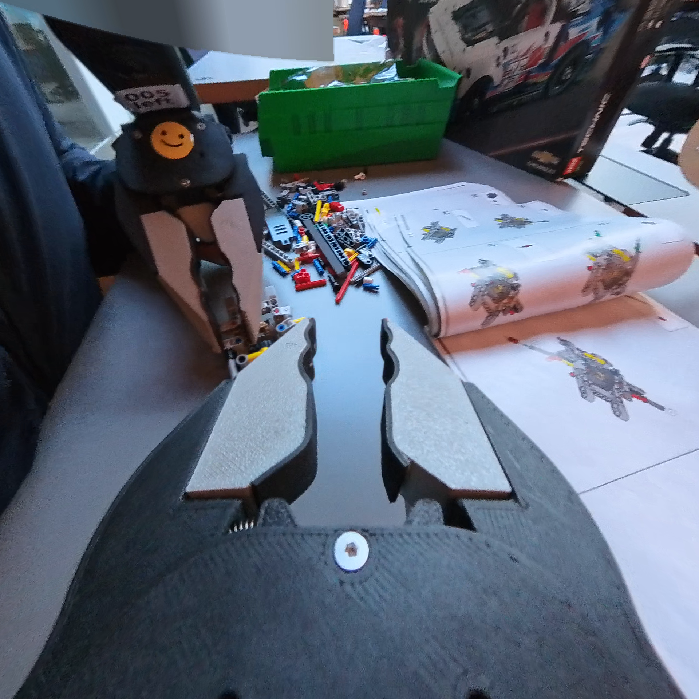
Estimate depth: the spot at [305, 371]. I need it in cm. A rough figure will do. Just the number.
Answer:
10
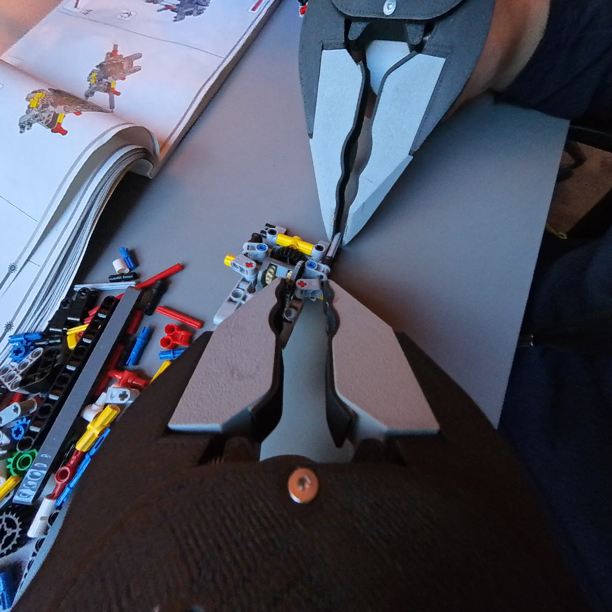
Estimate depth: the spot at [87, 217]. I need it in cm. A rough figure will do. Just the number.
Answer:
17
